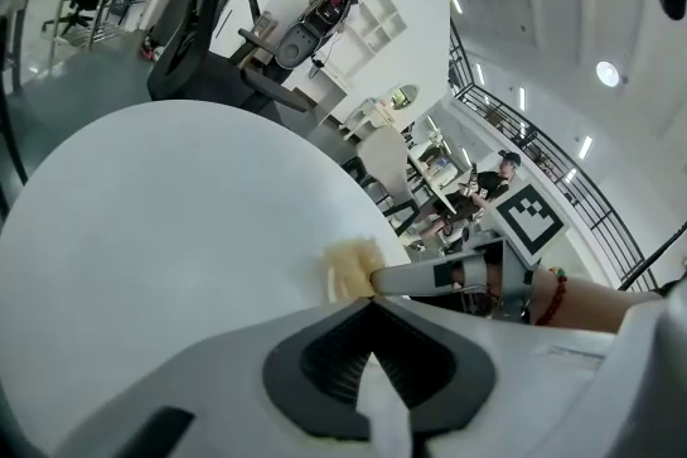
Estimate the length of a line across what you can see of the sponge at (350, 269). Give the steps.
Actual span ≈ 6.3 cm
Endpoints: (326, 274), (385, 264)
Span in the image = √((385 - 326)² + (274 - 264)²) = 60 px
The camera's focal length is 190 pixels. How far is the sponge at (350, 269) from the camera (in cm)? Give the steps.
Distance from the camera = focal length · actual span / span in the image = 190 · 6.3 / 60 = 19.9 cm
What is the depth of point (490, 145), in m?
4.08
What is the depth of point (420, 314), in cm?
7.9
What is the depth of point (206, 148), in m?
0.16
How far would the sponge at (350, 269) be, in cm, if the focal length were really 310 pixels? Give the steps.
Distance from the camera = focal length · actual span / span in the image = 310 · 6.3 / 60 = 32.5 cm
